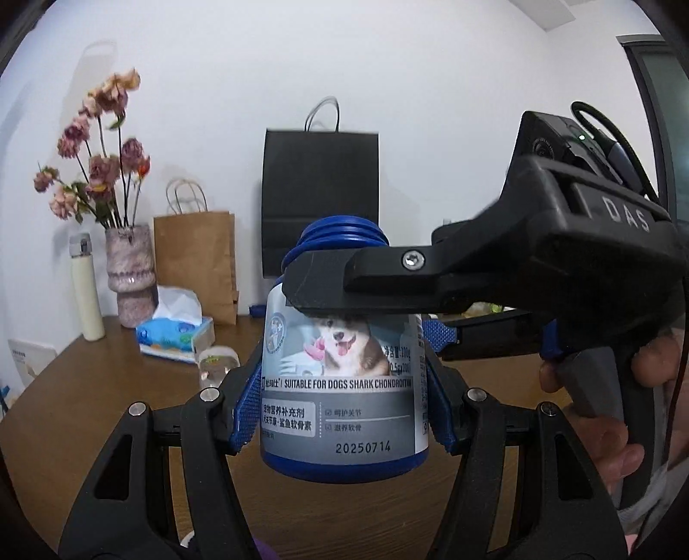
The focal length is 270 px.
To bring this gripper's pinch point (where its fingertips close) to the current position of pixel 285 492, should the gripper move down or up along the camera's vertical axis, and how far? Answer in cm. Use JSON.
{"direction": "down", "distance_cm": 18.0}

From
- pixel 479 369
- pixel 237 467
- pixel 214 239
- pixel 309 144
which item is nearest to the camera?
pixel 237 467

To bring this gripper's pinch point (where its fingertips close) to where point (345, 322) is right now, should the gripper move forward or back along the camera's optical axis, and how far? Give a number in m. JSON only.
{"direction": "back", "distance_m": 0.051}

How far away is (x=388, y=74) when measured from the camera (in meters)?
0.62

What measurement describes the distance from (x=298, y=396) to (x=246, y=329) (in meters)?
0.54

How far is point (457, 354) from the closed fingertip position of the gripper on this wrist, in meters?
0.07

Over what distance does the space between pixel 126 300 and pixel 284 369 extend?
62.2 cm

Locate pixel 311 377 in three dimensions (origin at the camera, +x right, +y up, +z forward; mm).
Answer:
(-9, -30, 72)

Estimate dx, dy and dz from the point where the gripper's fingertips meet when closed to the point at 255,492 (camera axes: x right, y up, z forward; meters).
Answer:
(-0.086, -0.181, 0.054)

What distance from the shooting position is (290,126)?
0.59m

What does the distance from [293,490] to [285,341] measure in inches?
8.94

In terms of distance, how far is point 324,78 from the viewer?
1.898 ft

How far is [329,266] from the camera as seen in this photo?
8.1cm

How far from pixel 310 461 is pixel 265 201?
0.52 metres

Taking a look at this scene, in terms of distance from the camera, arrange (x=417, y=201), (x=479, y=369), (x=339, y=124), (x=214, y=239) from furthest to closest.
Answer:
(x=417, y=201) > (x=339, y=124) > (x=214, y=239) > (x=479, y=369)

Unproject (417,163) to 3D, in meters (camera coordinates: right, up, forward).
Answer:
(0.221, 0.325, 0.715)

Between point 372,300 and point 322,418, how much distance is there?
1.44 inches

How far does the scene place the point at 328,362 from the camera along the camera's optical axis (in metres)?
0.07

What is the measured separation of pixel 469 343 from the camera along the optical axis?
0.13 metres

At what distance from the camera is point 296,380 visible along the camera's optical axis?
0.07 m

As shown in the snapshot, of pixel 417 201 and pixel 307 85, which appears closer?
pixel 307 85

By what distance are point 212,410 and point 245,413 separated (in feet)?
0.04

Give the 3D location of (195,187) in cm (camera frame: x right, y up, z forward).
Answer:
(-36.3, 21.4, 55.8)

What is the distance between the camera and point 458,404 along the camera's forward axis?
0.07 m

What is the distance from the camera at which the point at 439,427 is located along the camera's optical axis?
7.1 cm

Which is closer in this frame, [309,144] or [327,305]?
[327,305]
